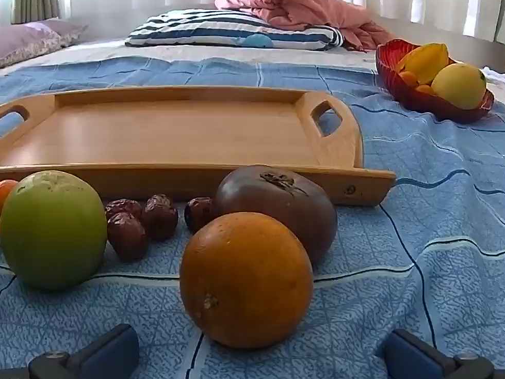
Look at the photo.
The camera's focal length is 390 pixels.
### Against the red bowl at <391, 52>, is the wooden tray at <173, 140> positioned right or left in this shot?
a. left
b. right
a

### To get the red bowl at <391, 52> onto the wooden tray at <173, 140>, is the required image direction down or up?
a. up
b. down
b

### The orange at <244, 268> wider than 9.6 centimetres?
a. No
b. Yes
a

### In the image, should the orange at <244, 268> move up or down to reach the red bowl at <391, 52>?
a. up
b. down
a

